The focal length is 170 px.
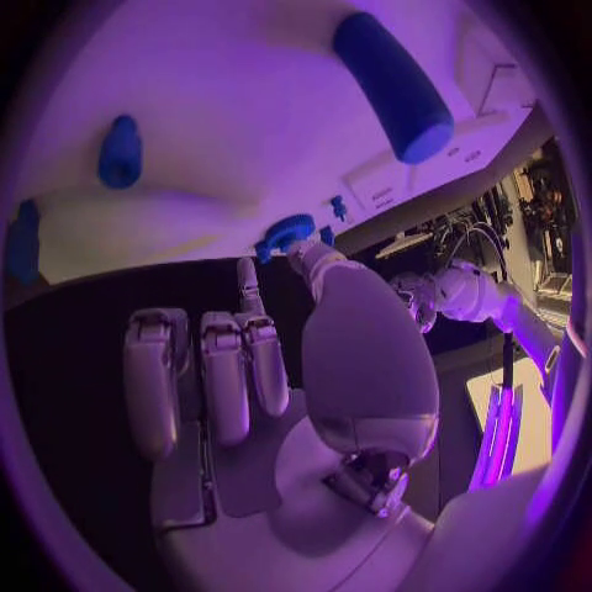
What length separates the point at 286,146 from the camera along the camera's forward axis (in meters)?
0.069

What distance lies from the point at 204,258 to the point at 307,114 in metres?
0.163

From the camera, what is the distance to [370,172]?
112mm

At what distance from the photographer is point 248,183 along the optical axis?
0.089 metres

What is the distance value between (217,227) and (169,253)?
0.052m

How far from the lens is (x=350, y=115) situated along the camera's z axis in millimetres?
56

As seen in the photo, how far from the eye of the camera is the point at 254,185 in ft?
0.309

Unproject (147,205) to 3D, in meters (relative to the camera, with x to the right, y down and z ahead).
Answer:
(-0.076, -0.038, 0.064)

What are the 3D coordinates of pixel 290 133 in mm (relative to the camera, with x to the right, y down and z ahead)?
(0, -57, 61)

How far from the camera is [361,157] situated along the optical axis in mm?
95

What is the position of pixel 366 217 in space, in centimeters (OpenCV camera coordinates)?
(12.9, -10.5, 25.5)

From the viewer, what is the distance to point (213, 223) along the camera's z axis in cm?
12.0

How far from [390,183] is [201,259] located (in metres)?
0.213

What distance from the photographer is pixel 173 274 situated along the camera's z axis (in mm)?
155

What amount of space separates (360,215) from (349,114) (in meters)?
0.198

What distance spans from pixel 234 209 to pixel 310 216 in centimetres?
9.1

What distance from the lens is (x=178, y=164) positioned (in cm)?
5.3

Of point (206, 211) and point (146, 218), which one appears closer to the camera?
point (146, 218)

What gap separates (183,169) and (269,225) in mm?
112

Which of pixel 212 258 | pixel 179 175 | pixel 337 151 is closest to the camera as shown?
pixel 179 175

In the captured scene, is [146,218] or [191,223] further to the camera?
[191,223]

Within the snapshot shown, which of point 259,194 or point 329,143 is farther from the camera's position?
point 259,194

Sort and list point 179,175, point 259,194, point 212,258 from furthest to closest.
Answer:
point 212,258, point 259,194, point 179,175
